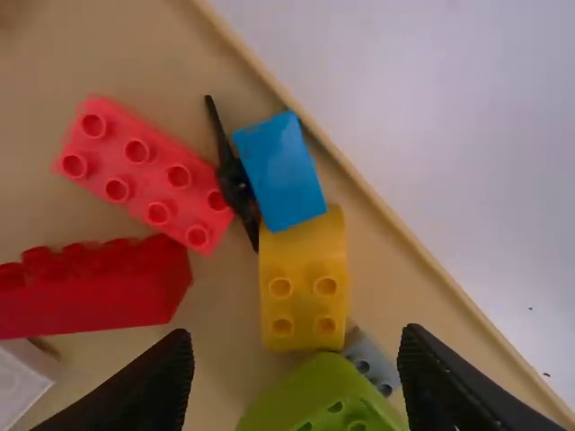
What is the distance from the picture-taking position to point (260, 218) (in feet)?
0.426

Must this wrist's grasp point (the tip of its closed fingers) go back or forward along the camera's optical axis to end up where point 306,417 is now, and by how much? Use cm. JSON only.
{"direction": "forward", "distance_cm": 1.9}

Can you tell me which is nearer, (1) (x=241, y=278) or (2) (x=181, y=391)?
(2) (x=181, y=391)

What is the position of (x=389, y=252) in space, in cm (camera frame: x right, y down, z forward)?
(4.0, 1.4, 14.8)

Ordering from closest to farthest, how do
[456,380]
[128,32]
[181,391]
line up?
[456,380] < [181,391] < [128,32]

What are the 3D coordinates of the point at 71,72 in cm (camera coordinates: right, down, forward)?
(-8.1, -5.3, 12.5)

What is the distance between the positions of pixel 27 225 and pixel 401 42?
0.164m

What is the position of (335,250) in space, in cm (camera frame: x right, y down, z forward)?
(1.5, 1.1, 12.8)

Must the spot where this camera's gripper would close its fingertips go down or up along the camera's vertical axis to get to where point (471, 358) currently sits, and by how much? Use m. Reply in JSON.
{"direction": "down", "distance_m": 0.032}

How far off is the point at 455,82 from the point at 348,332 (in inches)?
4.44

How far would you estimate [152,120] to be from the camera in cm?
13.0

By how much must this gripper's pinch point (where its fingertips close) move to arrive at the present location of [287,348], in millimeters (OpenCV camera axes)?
(-4, 18, 45)

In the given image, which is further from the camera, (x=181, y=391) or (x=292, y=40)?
(x=292, y=40)

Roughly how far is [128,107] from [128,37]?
24mm

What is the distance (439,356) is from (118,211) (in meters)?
0.126

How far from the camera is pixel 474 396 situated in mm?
59

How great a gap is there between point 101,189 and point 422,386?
0.123 meters

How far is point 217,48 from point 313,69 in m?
0.035

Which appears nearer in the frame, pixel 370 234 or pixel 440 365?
pixel 440 365

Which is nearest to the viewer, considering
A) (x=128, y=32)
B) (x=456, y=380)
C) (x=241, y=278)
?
(x=456, y=380)

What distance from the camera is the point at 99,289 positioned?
117 millimetres

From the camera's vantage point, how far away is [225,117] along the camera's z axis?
0.428 ft

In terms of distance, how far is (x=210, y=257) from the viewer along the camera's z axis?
150 millimetres

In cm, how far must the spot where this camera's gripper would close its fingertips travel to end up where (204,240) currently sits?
6.0

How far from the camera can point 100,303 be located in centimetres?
11.8

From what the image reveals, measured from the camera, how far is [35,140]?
0.434 feet

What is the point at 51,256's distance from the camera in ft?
0.448
